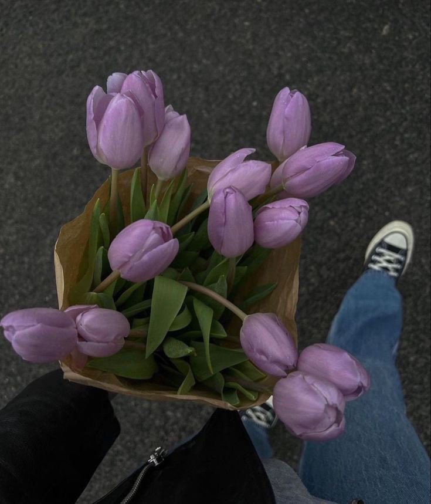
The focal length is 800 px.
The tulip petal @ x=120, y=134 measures 33 millimeters across.
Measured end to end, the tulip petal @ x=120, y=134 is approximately 55 millimeters.
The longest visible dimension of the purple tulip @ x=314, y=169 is 67 millimeters.
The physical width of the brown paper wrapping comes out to 212 millimeters.
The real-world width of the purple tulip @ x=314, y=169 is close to 36 millimeters.
